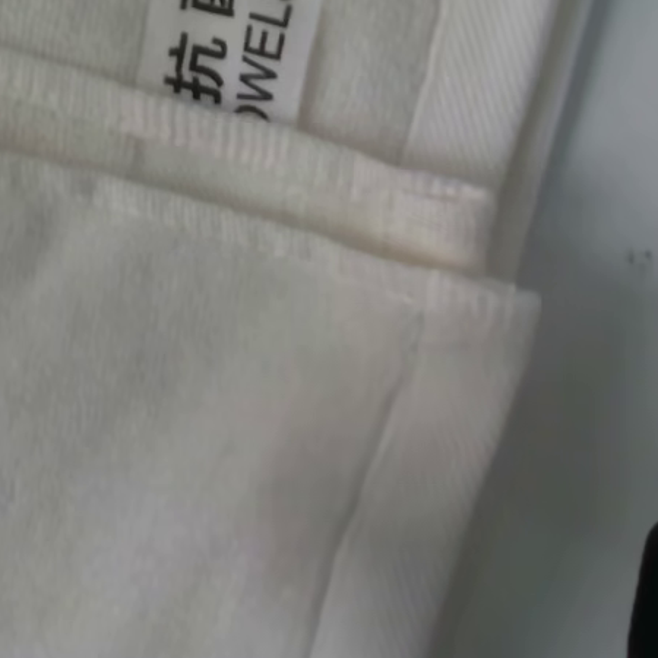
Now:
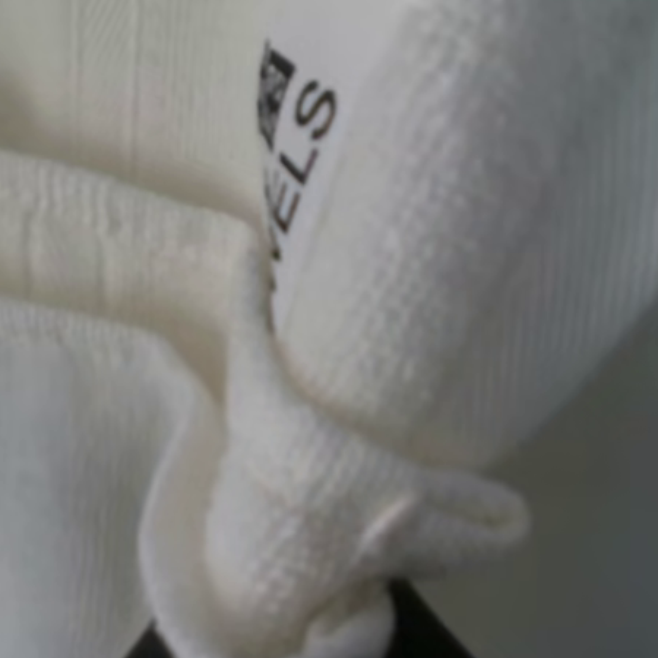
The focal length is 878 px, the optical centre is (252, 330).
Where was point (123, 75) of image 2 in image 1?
out of view
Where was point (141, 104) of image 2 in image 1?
out of view
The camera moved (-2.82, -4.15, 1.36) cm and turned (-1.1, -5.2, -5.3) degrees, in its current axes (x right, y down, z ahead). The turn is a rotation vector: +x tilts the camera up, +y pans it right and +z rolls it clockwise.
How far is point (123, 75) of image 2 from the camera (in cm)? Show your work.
Same point in image 1: out of view, so can't triangulate
Estimated depth ≈ 15.1 cm
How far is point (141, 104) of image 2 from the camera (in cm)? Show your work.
Same point in image 1: out of view, so can't triangulate
Estimated depth ≈ 15.1 cm
